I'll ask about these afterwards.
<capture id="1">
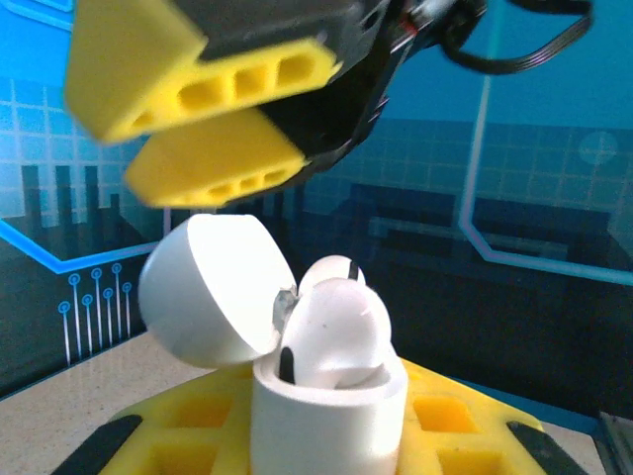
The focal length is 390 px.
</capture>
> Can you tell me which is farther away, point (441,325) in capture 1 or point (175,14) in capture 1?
The farther one is point (441,325) in capture 1.
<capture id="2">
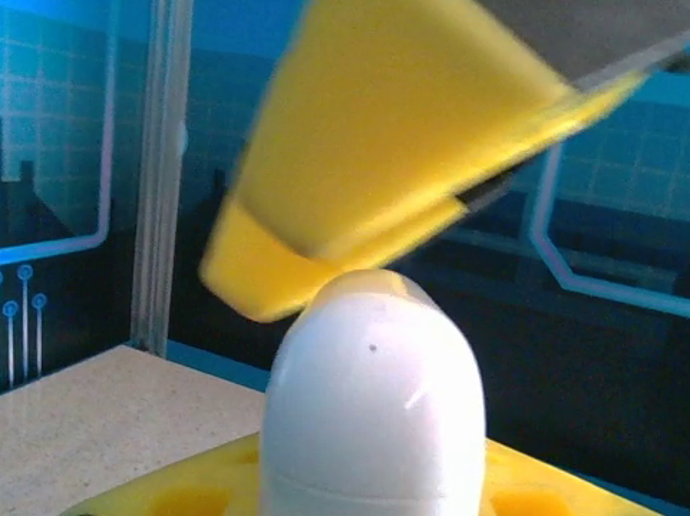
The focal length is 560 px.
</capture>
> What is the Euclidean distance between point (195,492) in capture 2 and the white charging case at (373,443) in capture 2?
Approximately 2.9 cm.
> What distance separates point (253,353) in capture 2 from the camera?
It's about 78.3 cm away.
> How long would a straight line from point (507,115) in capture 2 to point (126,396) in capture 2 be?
Around 66.2 cm, point to point.
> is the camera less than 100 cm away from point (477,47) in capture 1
yes
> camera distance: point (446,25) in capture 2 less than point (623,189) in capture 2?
yes
